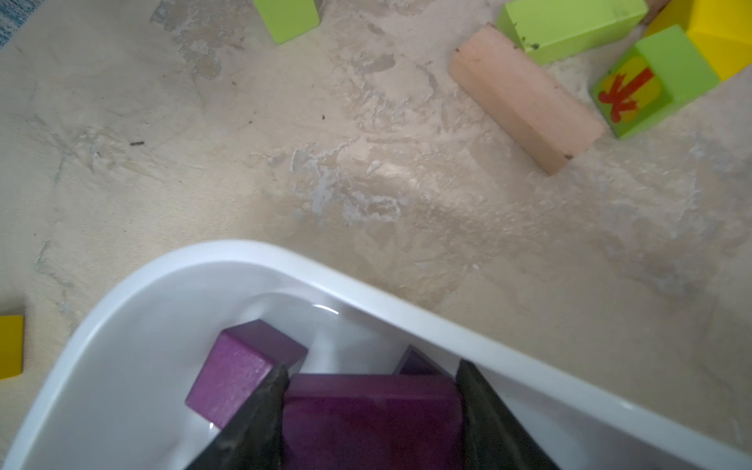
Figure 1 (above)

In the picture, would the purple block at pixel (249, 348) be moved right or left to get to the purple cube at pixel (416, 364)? Right.
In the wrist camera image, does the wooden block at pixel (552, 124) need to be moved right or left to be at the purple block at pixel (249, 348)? Left.
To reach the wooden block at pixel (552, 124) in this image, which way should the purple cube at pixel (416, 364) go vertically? Up.
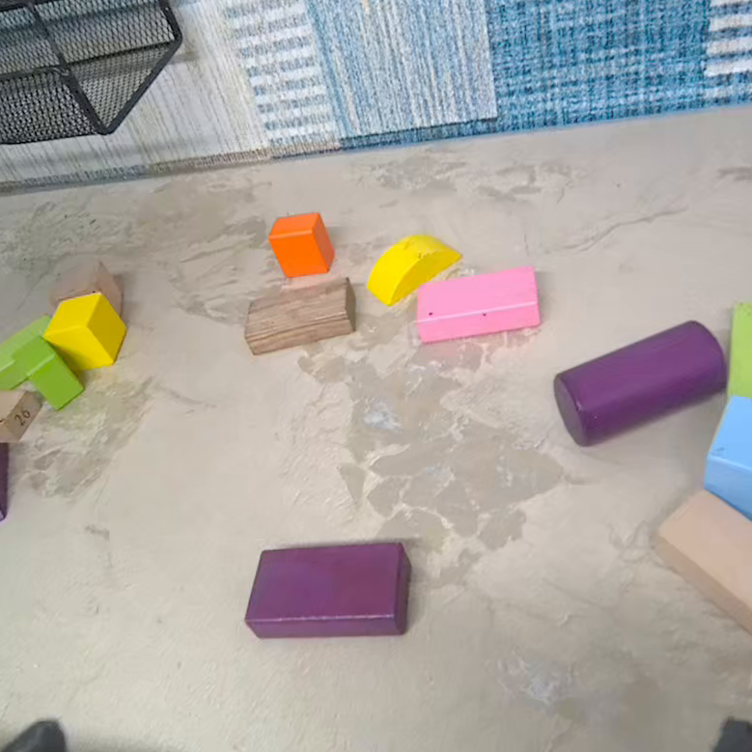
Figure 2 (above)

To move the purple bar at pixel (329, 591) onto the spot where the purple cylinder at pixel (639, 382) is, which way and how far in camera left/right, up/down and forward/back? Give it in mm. Right 120 millimetres, up 73 millimetres, forward 11 millimetres.
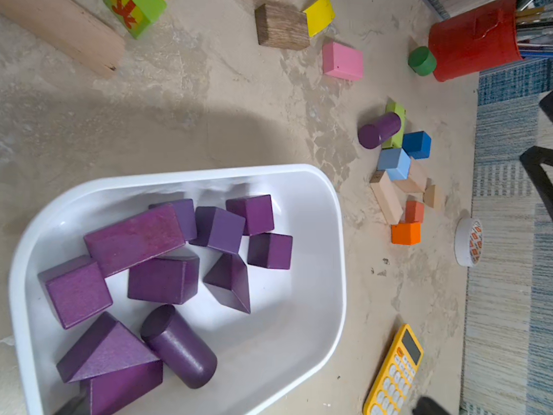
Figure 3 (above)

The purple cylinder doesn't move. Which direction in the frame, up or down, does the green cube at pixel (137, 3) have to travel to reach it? Down.
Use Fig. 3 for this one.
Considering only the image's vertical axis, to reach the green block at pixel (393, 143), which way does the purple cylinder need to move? Up.
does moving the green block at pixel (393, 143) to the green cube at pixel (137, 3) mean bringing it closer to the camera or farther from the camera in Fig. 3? Closer.
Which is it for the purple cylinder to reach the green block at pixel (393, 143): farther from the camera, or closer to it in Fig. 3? Farther.
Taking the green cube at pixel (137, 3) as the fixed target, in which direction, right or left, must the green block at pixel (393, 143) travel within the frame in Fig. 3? Left.
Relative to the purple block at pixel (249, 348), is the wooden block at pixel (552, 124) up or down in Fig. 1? Up.
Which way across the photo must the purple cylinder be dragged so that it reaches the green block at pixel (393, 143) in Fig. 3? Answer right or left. Right.
